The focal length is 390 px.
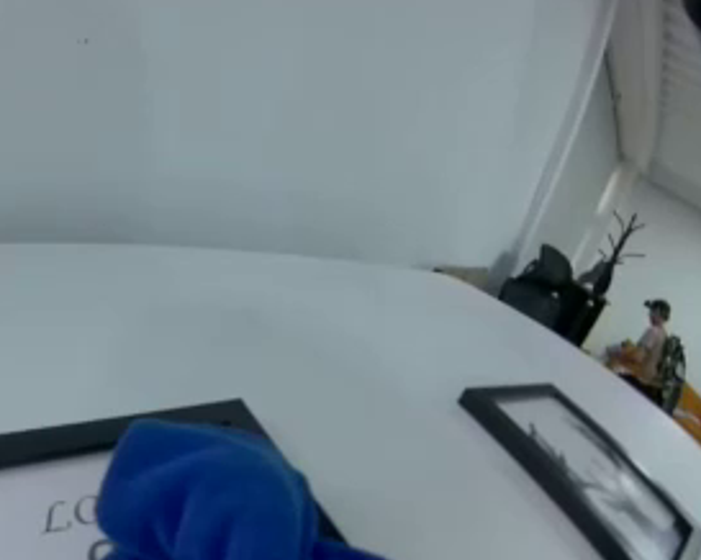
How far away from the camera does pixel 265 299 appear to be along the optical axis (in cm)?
33.8

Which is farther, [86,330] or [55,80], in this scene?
[55,80]

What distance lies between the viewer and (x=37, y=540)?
0.074 m

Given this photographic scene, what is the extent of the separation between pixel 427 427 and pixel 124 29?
465 millimetres

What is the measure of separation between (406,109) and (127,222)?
0.553 m

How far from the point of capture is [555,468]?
231 millimetres

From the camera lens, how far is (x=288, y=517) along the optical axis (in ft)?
0.300

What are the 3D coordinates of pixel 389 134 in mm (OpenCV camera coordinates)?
(76, -264, 734)

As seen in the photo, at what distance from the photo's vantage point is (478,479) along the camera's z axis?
0.683 feet

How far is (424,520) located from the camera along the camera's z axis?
6.34 inches

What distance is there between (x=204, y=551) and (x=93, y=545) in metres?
0.042

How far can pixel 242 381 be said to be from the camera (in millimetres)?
206

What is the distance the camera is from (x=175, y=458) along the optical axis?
0.099 metres

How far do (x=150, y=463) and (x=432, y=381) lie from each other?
24.1 cm

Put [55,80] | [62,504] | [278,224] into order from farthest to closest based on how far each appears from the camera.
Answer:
1. [278,224]
2. [55,80]
3. [62,504]

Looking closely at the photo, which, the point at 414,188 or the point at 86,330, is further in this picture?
the point at 414,188

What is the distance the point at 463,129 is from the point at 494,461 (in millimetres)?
876

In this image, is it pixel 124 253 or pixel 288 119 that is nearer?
pixel 124 253

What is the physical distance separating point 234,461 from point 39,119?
1.337 ft

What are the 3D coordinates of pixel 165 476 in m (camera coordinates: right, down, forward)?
(-0.052, 0.057, 0.093)

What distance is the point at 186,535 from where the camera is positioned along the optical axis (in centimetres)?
8.3

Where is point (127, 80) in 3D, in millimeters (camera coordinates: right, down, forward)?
(-222, -230, 366)

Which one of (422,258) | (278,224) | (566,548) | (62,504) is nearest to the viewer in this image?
(62,504)
